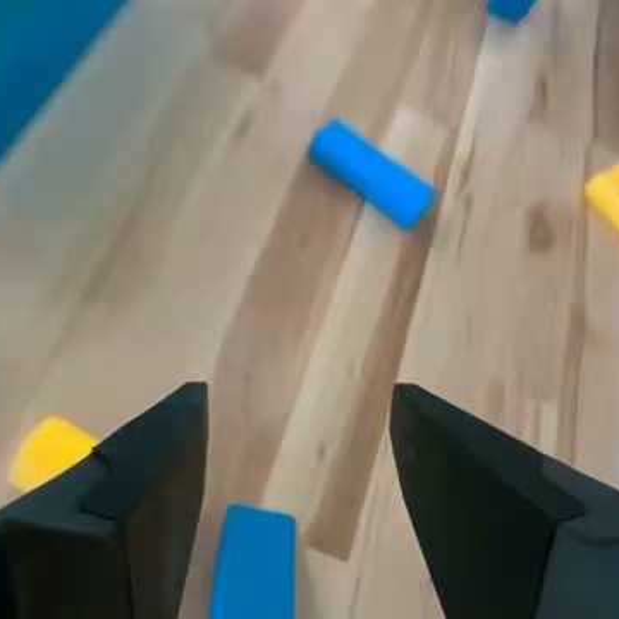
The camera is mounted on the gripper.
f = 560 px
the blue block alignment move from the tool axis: Left: 1.4 cm, then down: 10.9 cm.
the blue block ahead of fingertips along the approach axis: 7.5 cm.
